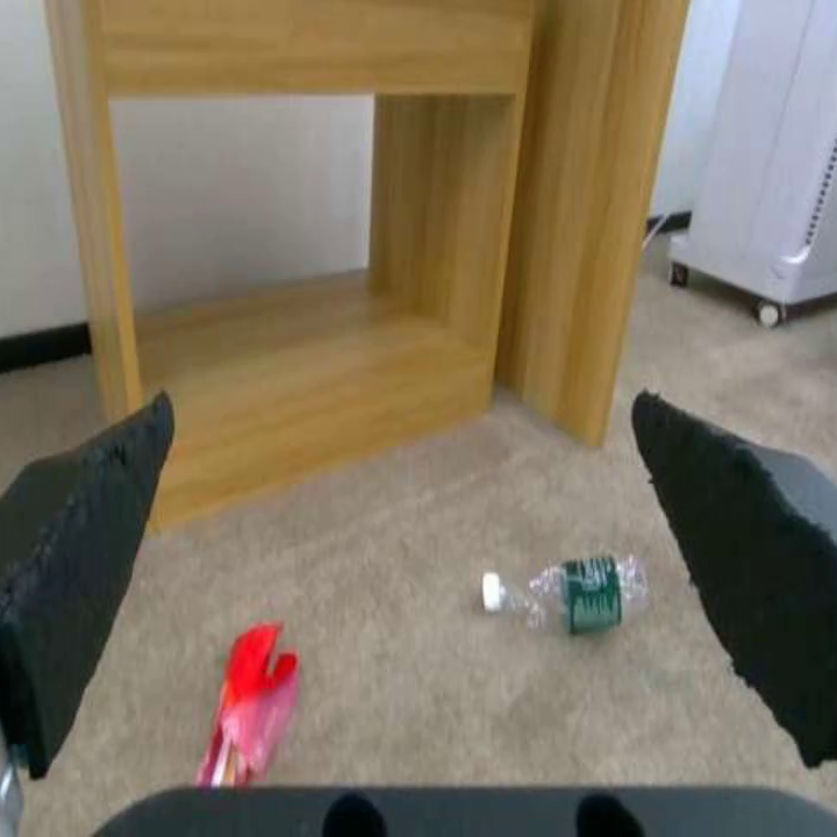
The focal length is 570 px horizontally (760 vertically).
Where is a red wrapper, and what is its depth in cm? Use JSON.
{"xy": [254, 703], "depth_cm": 50.9}
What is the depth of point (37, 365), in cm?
105.1
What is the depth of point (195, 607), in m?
0.631
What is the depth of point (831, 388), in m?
1.085
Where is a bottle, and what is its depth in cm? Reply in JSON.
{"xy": [574, 592], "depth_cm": 58.5}
